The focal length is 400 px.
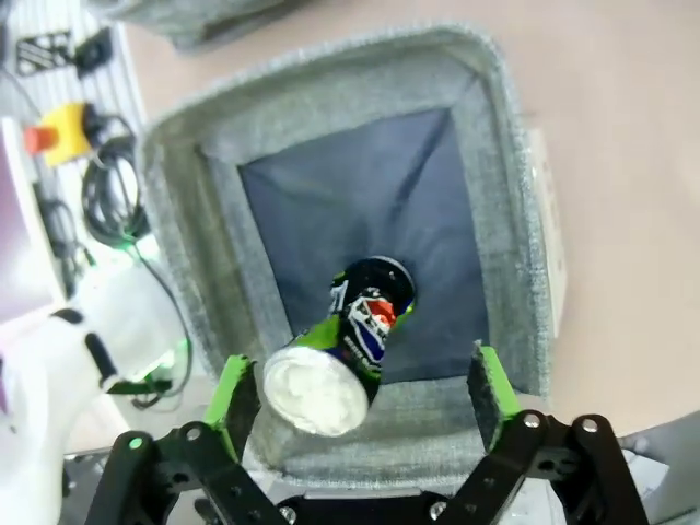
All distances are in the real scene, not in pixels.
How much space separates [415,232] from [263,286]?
12.9 cm

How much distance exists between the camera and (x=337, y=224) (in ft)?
0.947

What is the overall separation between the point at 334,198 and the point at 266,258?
0.074 m

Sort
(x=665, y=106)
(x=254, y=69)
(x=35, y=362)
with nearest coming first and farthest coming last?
(x=254, y=69), (x=665, y=106), (x=35, y=362)

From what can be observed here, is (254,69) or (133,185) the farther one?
(133,185)

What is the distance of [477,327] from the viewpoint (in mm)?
290

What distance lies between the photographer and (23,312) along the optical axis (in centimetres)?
52.6

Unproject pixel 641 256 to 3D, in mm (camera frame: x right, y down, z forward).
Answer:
(224, -10, 248)

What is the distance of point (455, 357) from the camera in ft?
0.994

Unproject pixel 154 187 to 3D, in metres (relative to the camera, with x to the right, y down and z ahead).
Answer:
(-0.125, -0.053, 0.229)

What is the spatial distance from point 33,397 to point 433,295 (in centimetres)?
38.9

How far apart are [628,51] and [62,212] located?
0.745 m

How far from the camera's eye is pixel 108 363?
1.280ft

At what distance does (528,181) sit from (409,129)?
0.338 ft

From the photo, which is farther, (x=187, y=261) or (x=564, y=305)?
(x=564, y=305)

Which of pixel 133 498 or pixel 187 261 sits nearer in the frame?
pixel 133 498

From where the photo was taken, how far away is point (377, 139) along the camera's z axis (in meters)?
0.261

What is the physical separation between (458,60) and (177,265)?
0.224 meters

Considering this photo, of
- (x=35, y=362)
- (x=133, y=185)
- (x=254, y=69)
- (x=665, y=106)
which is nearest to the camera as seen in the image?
(x=254, y=69)

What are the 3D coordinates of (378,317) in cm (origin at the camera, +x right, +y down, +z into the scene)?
(1.7, 2.8, 23.5)

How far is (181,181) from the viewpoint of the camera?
257mm

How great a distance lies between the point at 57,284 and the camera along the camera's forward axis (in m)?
0.516

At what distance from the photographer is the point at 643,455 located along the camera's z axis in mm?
1258
